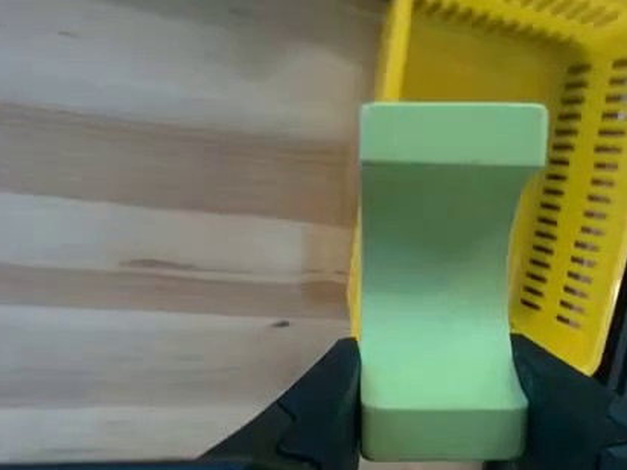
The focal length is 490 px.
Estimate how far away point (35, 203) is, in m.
0.188
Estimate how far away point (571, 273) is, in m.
0.224
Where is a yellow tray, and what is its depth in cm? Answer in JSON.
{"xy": [576, 55], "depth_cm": 22.3}
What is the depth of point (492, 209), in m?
0.087
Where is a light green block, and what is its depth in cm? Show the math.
Location: (454, 154)
Edge pixels: (453, 104), (453, 460)
Apparent size = 460 - 104 = 356 px
Physical size ~ 5.9 cm
Depth = focal length * physical size / apparent size = 490 * 5.9 / 356 = 8.1 cm
